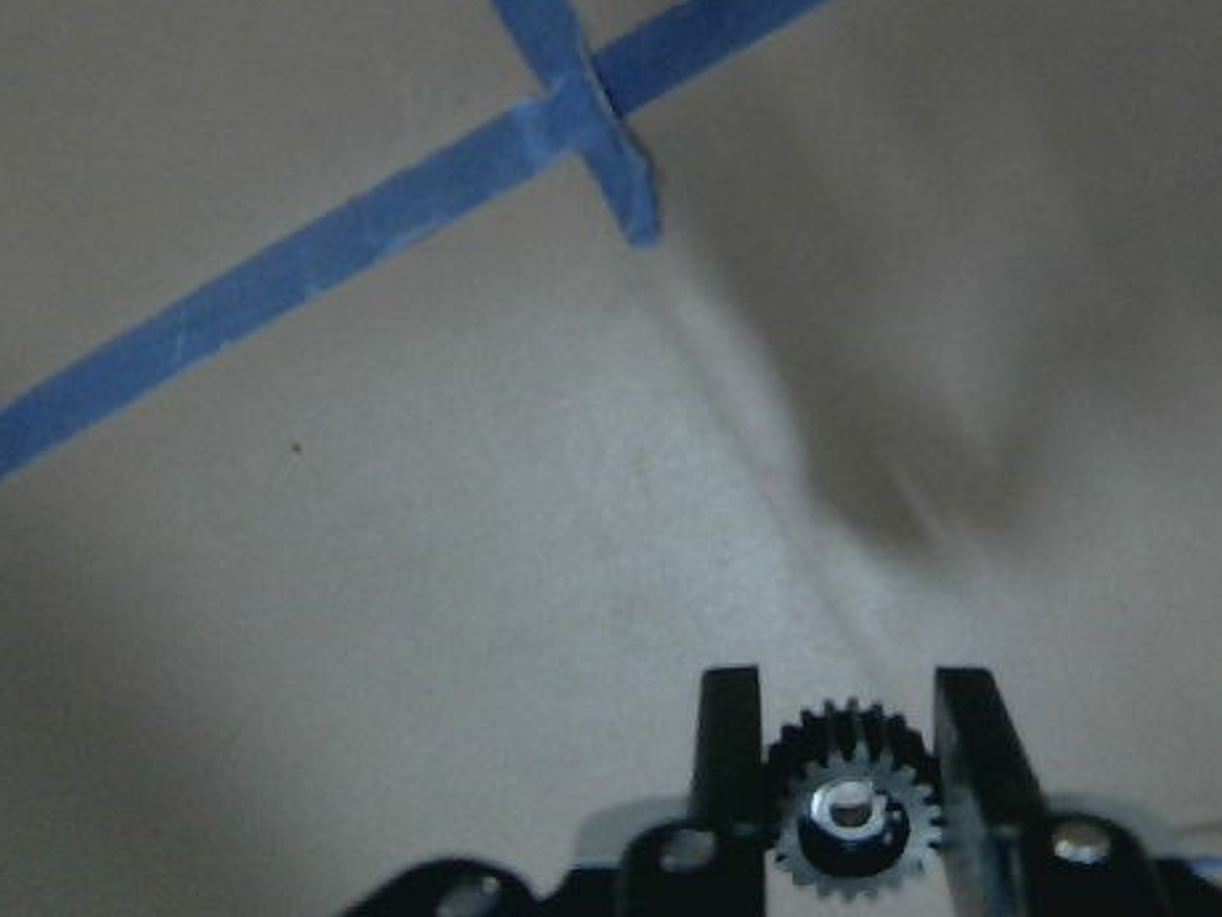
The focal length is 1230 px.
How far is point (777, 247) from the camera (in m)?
0.178
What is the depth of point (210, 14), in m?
0.180
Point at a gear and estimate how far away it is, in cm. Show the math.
Position in the image: (852, 772)
Endpoints: (780, 804), (933, 793)
Apparent size = √((933 − 780)² + (804 − 793)²) = 153 px
Physical size ≈ 1.6 cm
Depth = focal length × physical size ÷ apparent size = 1230 × 1.6 ÷ 153 = 12.9 cm
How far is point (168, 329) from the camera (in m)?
0.194
